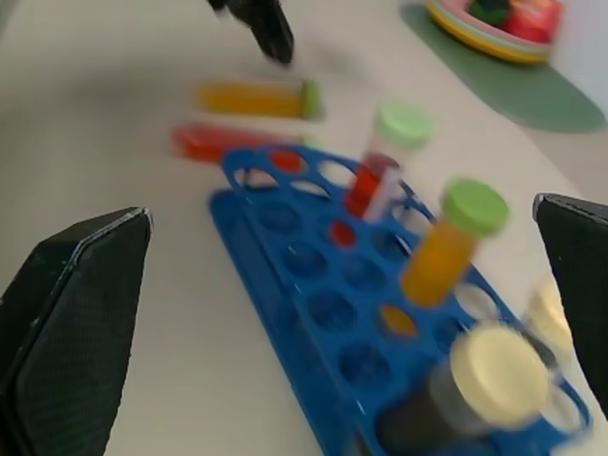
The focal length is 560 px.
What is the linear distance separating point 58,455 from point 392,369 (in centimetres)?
23.4

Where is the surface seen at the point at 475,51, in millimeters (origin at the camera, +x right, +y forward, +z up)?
(236, 747, 244)

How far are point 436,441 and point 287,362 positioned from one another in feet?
0.316

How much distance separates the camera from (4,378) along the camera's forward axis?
5.7cm

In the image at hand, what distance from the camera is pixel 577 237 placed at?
3.53 inches

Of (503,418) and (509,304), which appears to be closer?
(503,418)

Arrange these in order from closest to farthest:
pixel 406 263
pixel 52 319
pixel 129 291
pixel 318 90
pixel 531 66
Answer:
pixel 52 319
pixel 129 291
pixel 406 263
pixel 318 90
pixel 531 66

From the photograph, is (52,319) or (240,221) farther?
(240,221)

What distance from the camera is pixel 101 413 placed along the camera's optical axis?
0.078 m

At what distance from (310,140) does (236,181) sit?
134 millimetres

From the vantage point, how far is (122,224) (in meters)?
0.089

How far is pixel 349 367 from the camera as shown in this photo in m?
0.288

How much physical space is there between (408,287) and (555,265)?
8.78 inches

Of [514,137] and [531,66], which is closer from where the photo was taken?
[514,137]

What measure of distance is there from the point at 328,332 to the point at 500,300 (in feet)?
0.464

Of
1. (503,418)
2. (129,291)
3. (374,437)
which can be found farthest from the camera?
(374,437)

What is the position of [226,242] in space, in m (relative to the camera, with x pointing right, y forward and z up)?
(-0.051, 0.362, -0.009)

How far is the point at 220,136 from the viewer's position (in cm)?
41.5

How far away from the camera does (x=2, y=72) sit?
420mm

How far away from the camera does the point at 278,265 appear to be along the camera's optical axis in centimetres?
31.8

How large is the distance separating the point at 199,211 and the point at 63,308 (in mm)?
318

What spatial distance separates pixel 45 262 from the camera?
7.3 cm

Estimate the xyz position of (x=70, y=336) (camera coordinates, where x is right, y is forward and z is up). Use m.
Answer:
(-0.029, 0.069, -0.013)
